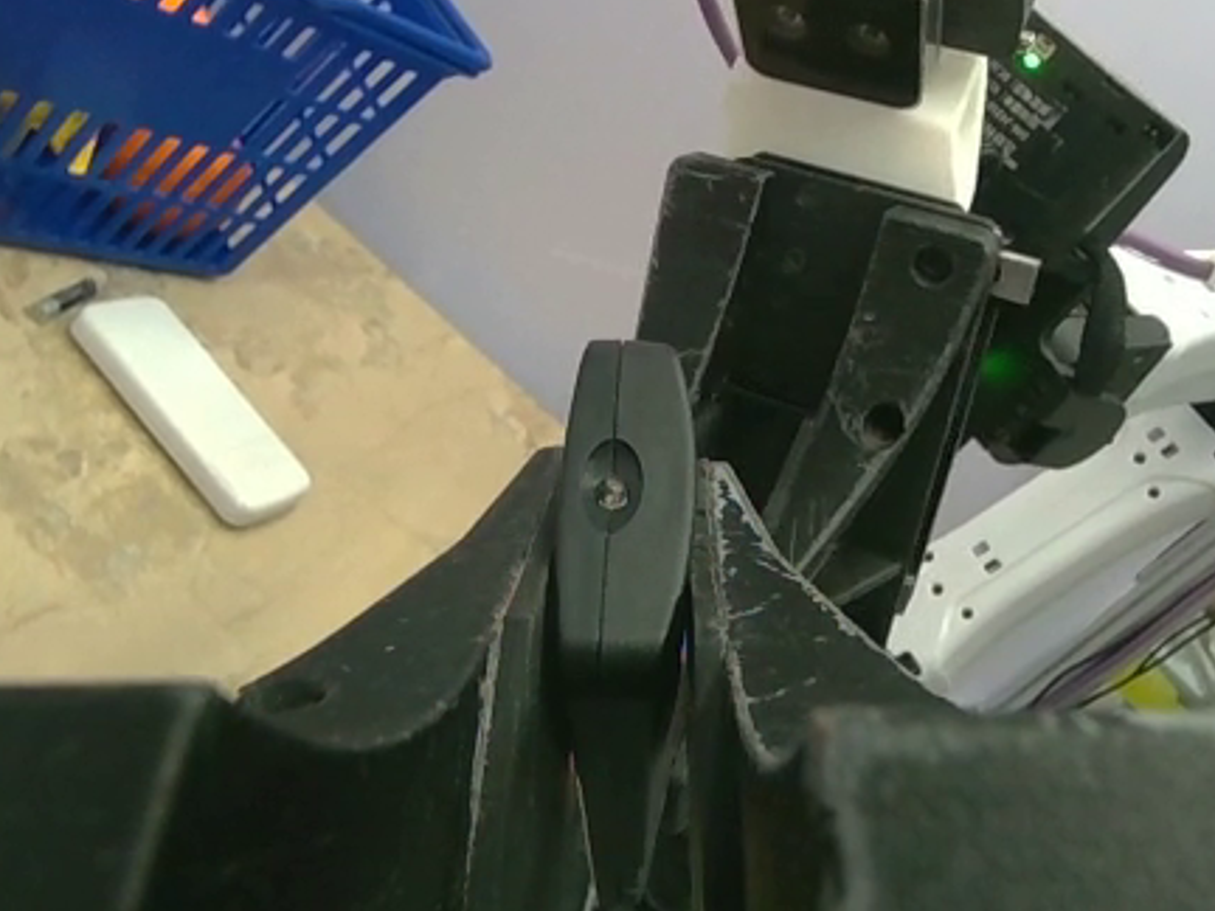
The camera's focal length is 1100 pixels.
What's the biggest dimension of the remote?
13.5cm.

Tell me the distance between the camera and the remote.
The depth is 52.8cm.

